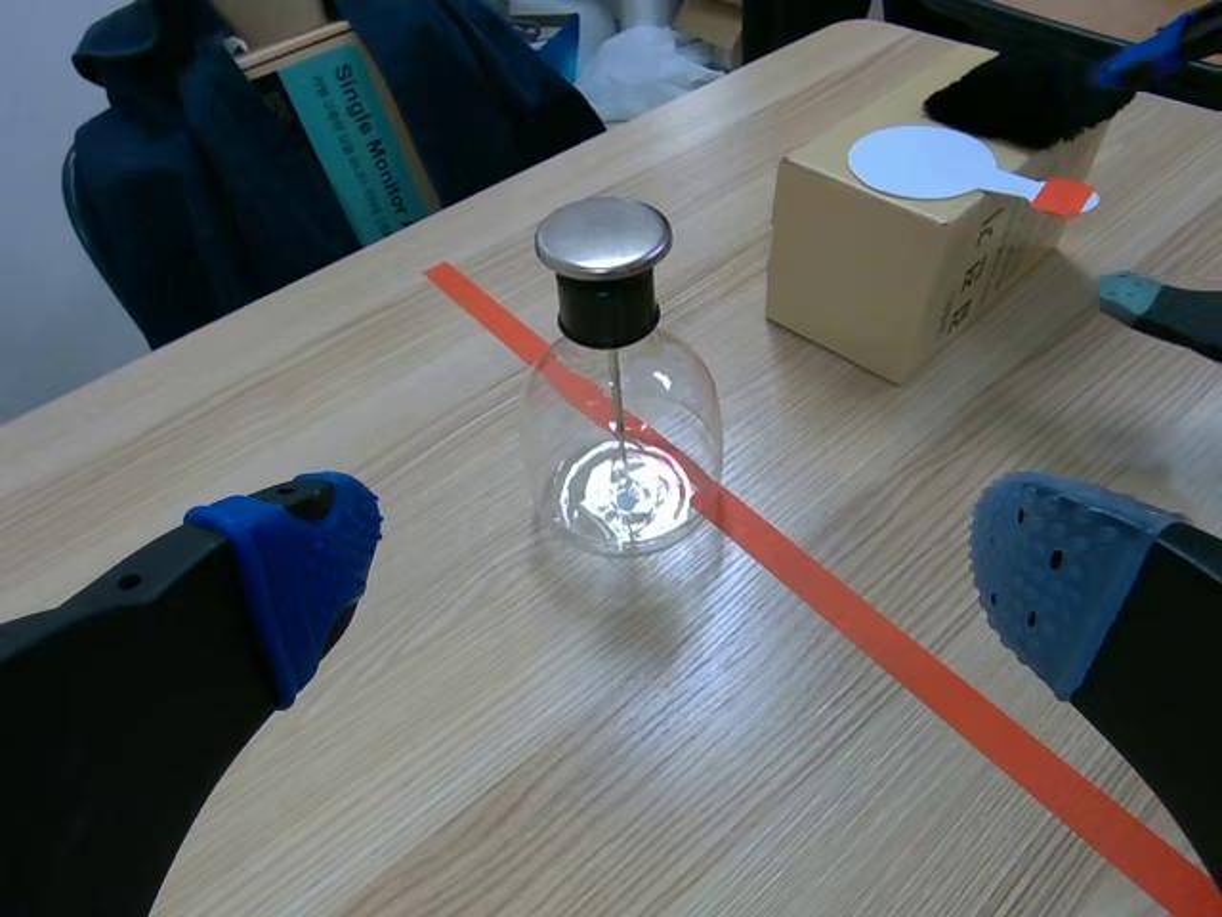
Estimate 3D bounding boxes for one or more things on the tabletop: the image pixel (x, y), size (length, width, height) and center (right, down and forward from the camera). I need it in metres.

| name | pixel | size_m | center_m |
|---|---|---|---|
| clear glass pump bottle | [621, 419] | [0.084, 0.054, 0.153] | [0.003, -0.021, 0.316] |

